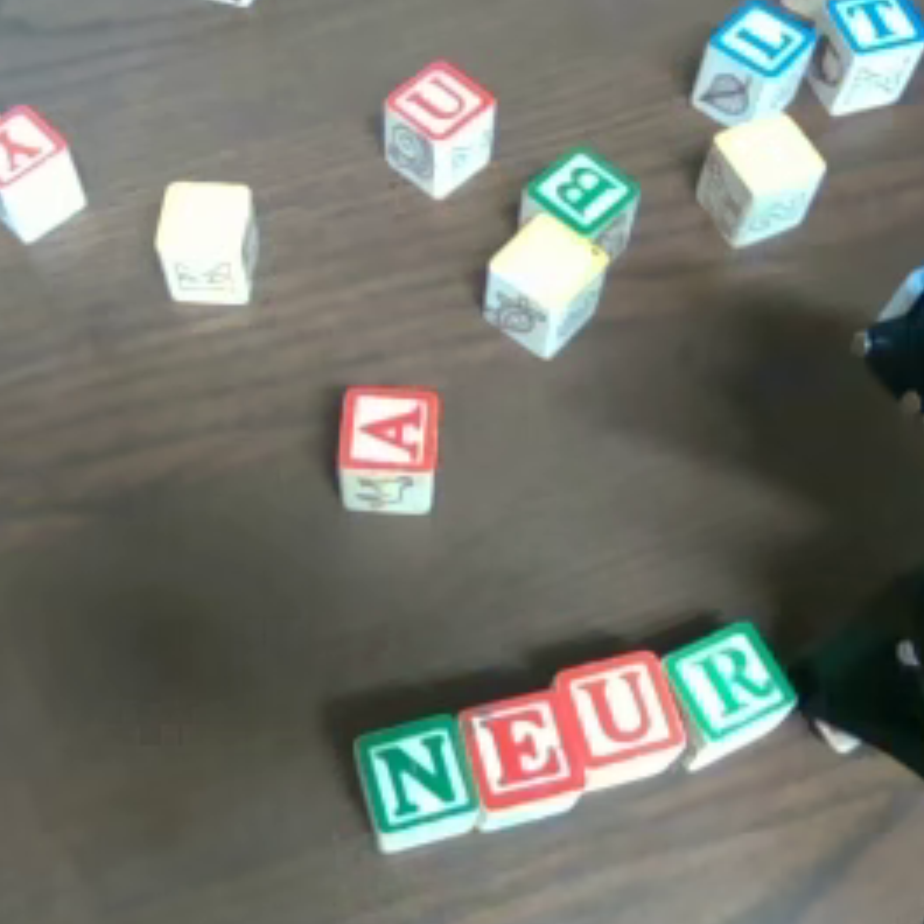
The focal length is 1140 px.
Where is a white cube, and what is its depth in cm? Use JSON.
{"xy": [757, 47], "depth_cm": 41.5}
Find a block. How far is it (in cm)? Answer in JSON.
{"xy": [439, 117], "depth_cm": 40.7}
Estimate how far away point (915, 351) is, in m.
0.252
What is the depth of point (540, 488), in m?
0.381
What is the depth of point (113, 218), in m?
0.433
